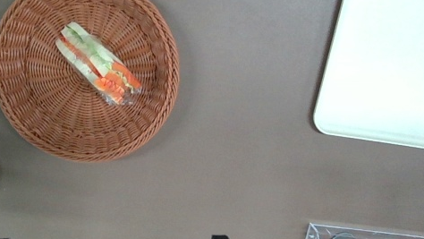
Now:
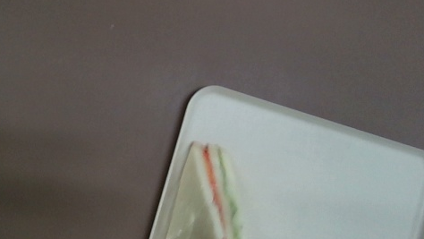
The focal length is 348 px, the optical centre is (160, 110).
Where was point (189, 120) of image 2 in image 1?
[345, 4]
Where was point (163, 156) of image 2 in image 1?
[326, 34]
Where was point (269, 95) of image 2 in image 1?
out of view
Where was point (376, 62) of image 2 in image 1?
out of view
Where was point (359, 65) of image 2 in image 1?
out of view
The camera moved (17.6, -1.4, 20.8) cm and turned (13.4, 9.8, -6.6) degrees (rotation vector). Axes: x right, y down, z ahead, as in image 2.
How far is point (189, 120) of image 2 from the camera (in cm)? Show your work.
Match in image 1: (345, 4)
Lens distortion: small
Corrected for the turn = (345, 4) rotated by (-13.4, -9.8, 6.6) degrees = (275, 109)
Parallax in x = 275 − 189 = 86 px
Pixels from centre = 275 − 160 = 115 px
Depth = (focal length × move right − pixels from centre × move ahead) ÷ parallax = (348 × 17.6 − 115 × 20.8) ÷ 86 = (6124.8 − 2392) ÷ 86 = 3732.8 ÷ 86 = 43.4 cm
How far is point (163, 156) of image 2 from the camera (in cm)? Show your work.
Match in image 1: (326, 34)
Lens distortion: small
Corrected for the turn = (326, 34) rotated by (-13.4, -9.8, 6.6) degrees = (258, 133)
Parallax in x = 258 − 163 = 95 px
Pixels from centre = 258 − 160 = 98 px
Depth = (focal length × move right − pixels from centre × move ahead) ÷ parallax = (348 × 17.6 − 98 × 20.8) ÷ 95 = (6124.8 − 2038.4) ÷ 95 = 4086.4 ÷ 95 = 43.0 cm
